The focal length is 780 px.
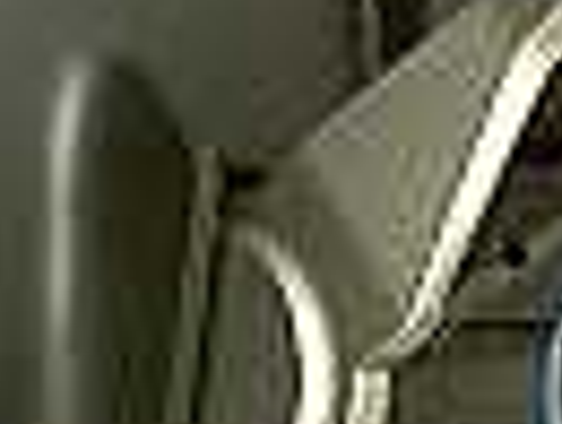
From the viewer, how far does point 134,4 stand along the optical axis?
303mm

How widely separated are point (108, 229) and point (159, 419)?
7.0cm

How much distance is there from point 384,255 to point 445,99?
0.158 feet

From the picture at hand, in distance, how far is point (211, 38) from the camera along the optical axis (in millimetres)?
376

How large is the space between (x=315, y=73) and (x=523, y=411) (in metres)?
0.203

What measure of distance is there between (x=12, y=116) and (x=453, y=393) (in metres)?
0.181

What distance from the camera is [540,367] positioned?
0.321m

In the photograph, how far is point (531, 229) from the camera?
0.236m

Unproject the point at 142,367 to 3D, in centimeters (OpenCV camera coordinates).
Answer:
(-4.9, 5.5, 26.8)

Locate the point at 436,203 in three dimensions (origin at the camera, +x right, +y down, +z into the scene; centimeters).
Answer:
(4.4, -0.2, 23.8)

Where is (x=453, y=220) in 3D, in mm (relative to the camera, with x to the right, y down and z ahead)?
(48, 3, 236)

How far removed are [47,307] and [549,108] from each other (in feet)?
0.564

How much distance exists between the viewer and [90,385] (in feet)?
0.891

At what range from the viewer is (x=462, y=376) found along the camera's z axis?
0.283m

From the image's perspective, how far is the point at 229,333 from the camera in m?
0.268

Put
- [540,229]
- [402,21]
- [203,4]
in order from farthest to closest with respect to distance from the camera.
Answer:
[402,21]
[203,4]
[540,229]

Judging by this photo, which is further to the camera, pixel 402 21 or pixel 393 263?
pixel 402 21

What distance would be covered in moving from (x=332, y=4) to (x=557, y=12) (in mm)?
224

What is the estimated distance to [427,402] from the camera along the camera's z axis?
0.881ft

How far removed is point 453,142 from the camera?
0.239 metres

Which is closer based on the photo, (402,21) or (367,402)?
(367,402)

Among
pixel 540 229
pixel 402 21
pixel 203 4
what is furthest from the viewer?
pixel 402 21
